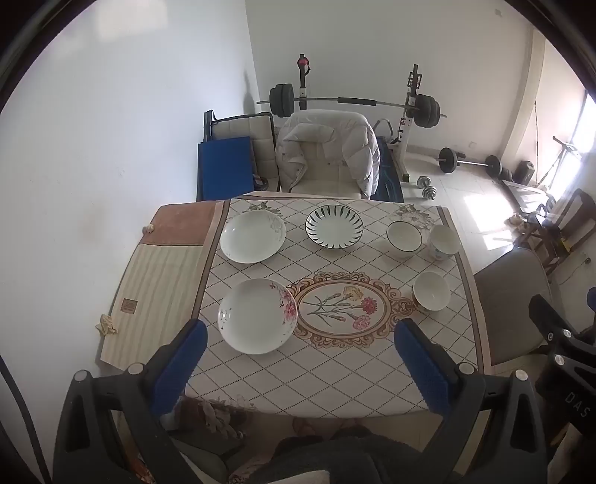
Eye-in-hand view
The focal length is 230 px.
Estimate depth: point (112, 213).
Maybe 0.590m.
Estimate depth: point (306, 329).
Maybe 0.547m.
Estimate depth: point (217, 319).
Maybe 0.546m.
Estimate depth: point (361, 411).
Maybe 0.418m.
Estimate depth: point (363, 227).
Maybe 0.720m.
Estimate depth: point (447, 274).
Maybe 0.598m.
